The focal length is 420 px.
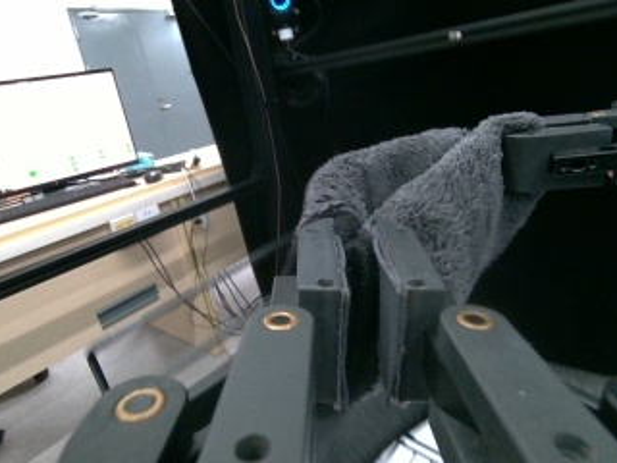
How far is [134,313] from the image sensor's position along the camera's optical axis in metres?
1.42

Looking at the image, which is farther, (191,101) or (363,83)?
(191,101)

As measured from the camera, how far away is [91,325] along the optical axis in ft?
4.35

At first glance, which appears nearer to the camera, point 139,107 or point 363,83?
point 363,83

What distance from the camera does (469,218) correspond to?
0.457ft

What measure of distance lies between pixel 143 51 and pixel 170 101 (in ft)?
1.86

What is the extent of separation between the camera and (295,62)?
1.28 metres

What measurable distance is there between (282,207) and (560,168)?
4.070ft

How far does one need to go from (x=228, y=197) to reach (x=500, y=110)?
76.4cm

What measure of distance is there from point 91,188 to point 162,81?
11.714 ft

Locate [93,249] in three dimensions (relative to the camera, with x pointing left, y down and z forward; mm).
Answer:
(504, 43, 980)

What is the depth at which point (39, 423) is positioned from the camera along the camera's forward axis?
4.913 feet

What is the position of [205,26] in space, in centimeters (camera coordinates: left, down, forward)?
(28.8, -57.4, 116.6)

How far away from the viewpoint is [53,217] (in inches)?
49.57

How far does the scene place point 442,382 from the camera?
70 mm

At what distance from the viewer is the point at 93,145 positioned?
1.55 m

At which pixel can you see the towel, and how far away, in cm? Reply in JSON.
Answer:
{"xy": [423, 207], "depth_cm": 12.3}

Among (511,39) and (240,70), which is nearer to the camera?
(511,39)
